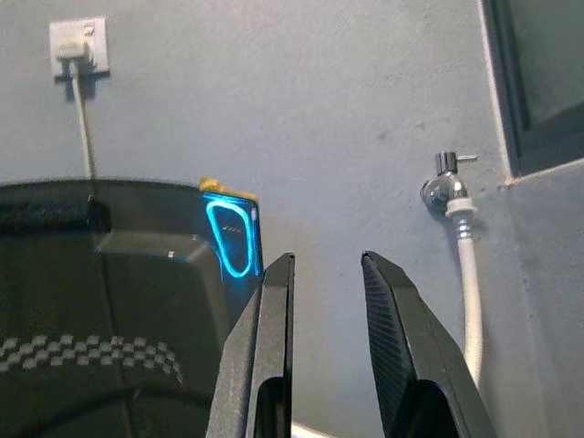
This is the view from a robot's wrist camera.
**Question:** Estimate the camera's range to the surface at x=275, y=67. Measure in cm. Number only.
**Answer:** 58.4

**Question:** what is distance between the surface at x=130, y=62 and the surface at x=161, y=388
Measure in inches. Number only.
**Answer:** 19.1

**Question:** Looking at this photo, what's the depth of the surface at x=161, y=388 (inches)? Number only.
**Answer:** 13.3

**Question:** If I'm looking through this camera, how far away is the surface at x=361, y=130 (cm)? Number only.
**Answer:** 56.8

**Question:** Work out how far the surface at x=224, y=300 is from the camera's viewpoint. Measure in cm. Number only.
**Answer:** 34.0

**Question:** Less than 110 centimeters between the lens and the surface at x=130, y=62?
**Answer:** Yes

